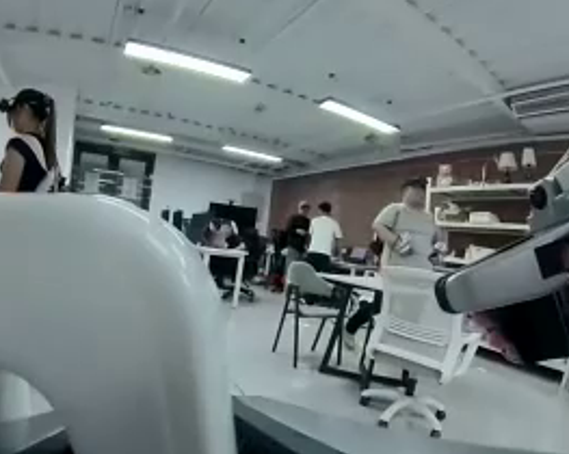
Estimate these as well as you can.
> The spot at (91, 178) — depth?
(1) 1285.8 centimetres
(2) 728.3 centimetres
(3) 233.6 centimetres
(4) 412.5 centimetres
(4)
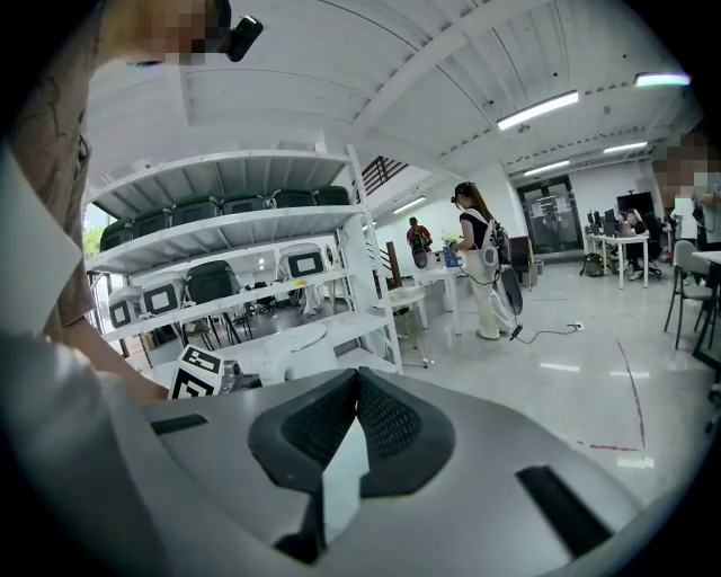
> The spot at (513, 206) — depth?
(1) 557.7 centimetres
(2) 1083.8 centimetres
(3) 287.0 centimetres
(3)
